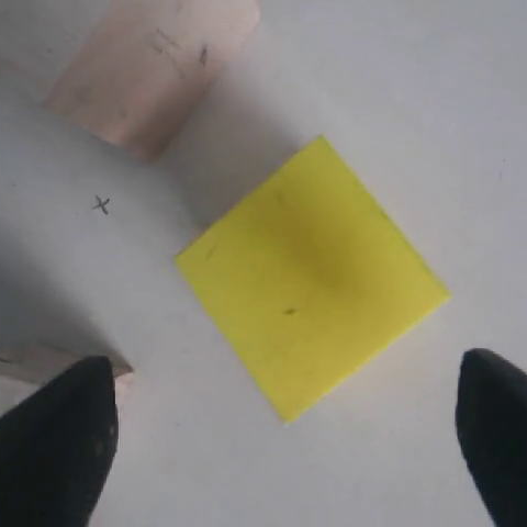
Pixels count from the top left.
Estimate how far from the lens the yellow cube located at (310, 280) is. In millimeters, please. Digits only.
159
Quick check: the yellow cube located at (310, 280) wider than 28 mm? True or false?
true
